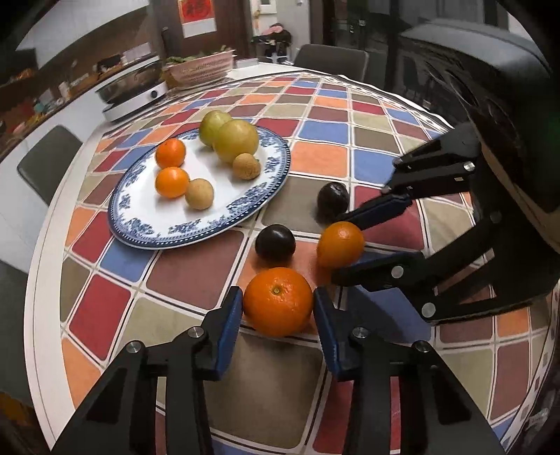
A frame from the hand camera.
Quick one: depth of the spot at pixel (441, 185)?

0.099 meters from the camera.

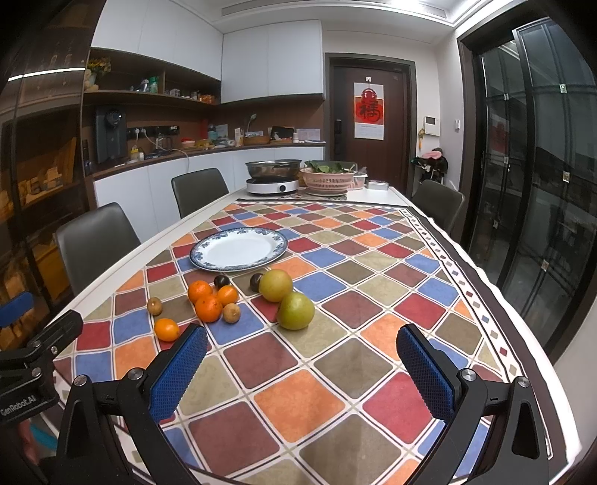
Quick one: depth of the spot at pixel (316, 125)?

2.062 meters from the camera.

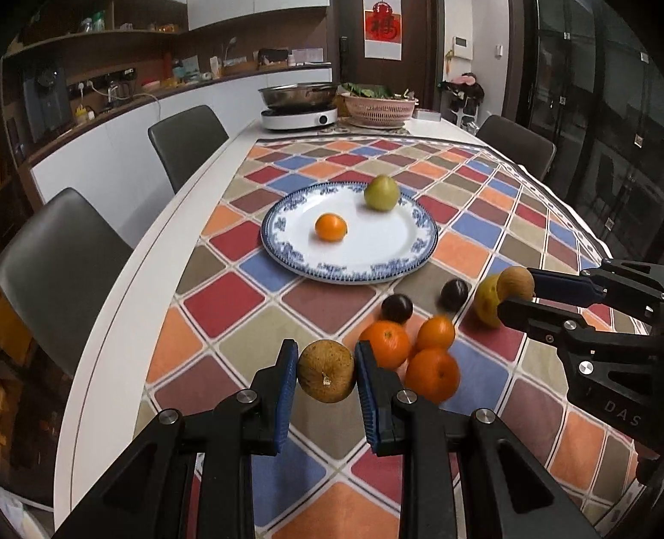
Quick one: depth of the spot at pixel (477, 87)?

1.512 meters from the camera.

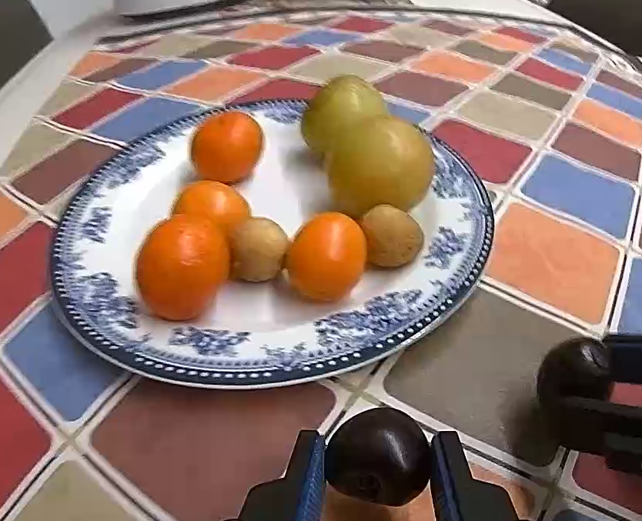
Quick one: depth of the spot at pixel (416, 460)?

0.108 meters from the camera.

